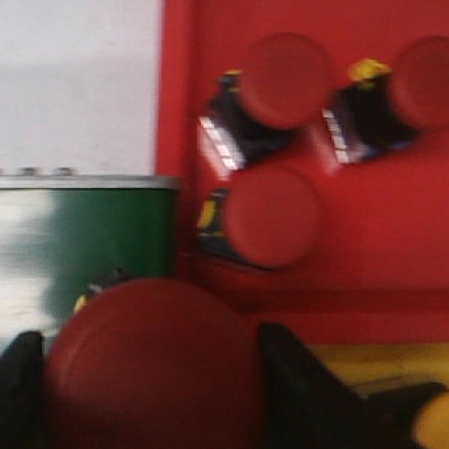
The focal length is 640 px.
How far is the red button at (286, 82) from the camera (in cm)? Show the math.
Physical span ≈ 3.7 cm
Endpoints: (286, 33), (286, 128)
Span in the image = 128 - 33 = 95 px
Distance = focal length · physical span / span in the image = 640 · 3.7 / 95 = 24.9 cm
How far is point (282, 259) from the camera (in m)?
0.24
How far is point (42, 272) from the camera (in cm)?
23.4
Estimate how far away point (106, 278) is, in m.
0.23
